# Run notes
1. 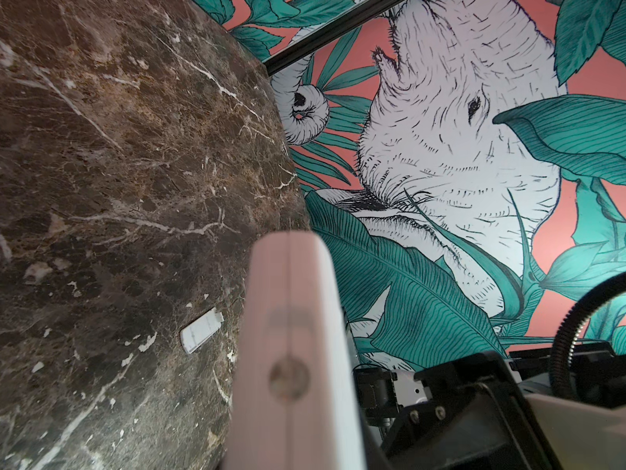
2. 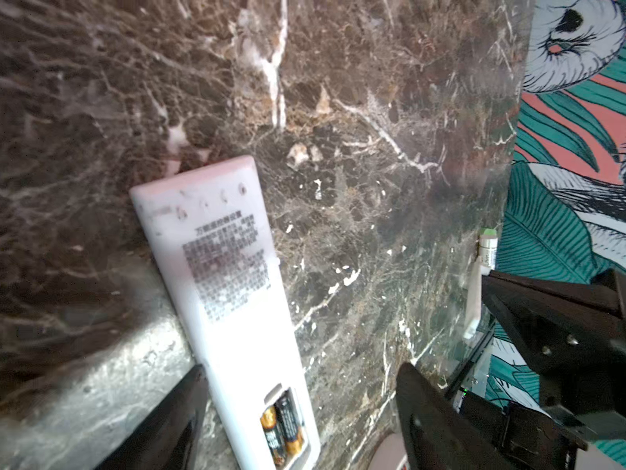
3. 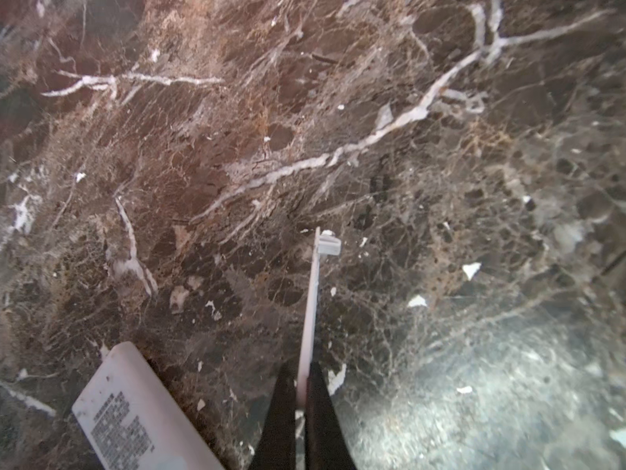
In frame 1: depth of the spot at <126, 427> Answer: 70 mm
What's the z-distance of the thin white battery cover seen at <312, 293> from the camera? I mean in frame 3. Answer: 140 mm
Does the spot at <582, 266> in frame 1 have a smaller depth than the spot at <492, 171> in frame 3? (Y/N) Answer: N
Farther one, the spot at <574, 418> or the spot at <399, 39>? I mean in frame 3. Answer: the spot at <399, 39>
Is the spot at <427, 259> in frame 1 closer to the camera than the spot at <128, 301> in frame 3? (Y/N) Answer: N
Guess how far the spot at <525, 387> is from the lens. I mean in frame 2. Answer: 675 mm
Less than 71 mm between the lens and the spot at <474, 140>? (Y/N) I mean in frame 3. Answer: N
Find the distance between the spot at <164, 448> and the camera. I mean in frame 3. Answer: 138 mm
